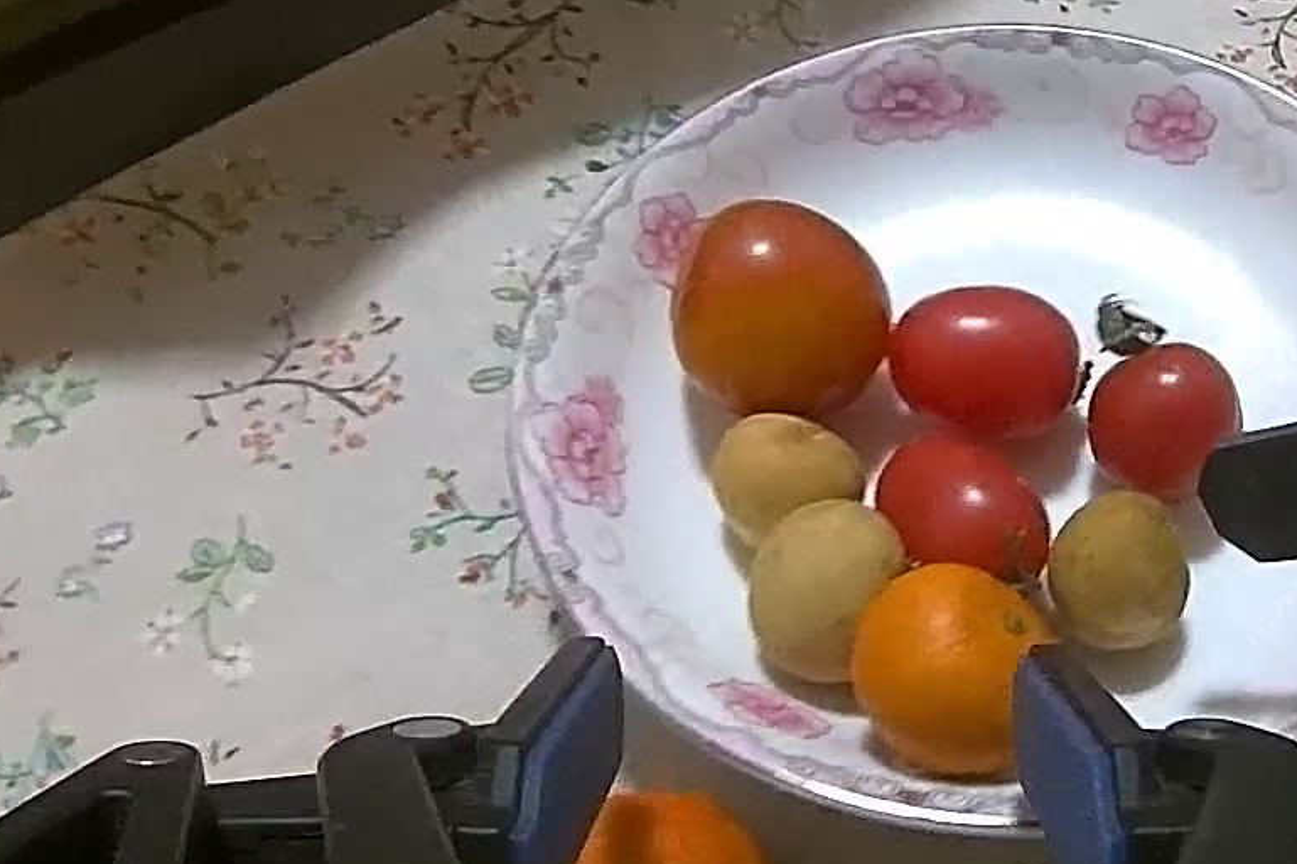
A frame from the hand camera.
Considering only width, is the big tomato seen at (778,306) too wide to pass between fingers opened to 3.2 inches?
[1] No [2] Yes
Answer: [1] No
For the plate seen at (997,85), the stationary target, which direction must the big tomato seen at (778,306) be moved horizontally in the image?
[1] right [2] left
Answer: [1] right
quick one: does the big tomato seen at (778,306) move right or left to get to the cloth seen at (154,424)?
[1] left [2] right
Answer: [1] left
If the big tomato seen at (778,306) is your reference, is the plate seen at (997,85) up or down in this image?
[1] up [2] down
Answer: [1] up
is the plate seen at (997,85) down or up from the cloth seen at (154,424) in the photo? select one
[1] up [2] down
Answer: [1] up
